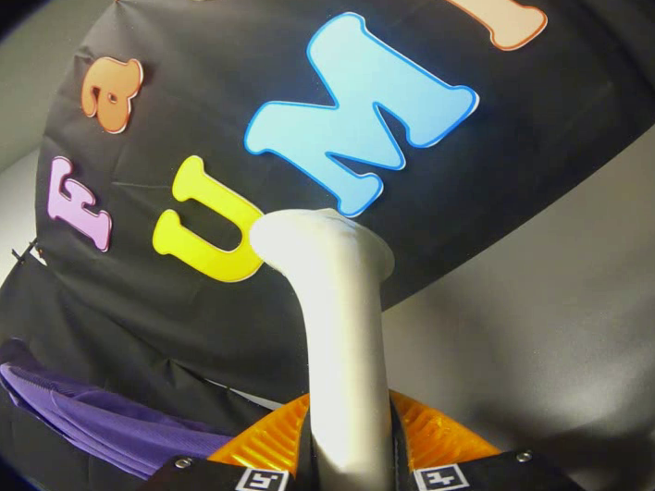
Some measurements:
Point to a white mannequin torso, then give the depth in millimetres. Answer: not in this picture
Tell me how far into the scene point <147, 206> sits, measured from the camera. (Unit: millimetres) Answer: 690 millimeters
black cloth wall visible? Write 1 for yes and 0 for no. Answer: 1
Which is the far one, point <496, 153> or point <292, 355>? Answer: point <292, 355>
